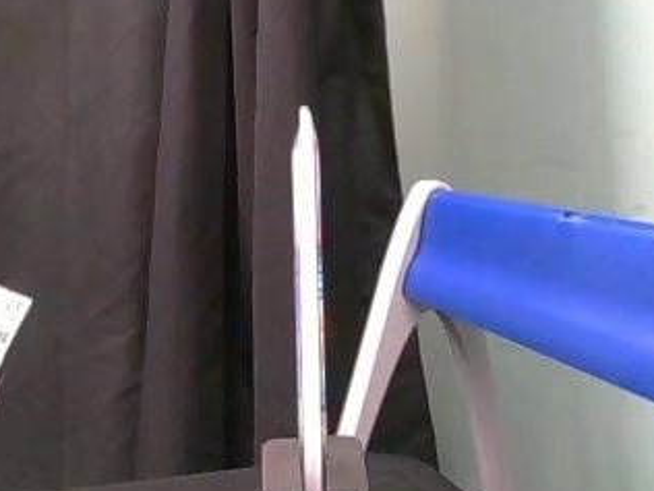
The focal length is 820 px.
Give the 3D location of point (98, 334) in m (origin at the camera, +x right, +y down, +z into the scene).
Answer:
(-0.326, 0.126, 1.154)

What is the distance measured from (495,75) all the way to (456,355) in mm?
647

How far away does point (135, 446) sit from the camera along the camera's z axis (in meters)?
1.144

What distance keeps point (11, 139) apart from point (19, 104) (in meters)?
0.052

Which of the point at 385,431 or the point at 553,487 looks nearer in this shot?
the point at 553,487

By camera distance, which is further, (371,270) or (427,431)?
(427,431)

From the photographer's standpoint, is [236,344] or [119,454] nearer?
[236,344]

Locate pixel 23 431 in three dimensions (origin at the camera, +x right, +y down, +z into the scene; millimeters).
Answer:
(-441, 270, 1179)

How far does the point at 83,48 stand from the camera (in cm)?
111.9

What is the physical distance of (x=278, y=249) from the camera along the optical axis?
3.001ft

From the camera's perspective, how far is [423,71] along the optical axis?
1286mm

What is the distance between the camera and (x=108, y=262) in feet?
3.730

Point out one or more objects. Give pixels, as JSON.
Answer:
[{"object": "thermometer", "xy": [307, 322]}]

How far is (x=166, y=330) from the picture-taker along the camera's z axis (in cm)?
103.6

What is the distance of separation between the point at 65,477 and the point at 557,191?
0.789m

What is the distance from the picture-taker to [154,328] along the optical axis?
41.20 inches

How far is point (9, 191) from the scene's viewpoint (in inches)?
44.94

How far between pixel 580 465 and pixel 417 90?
60.8 centimetres
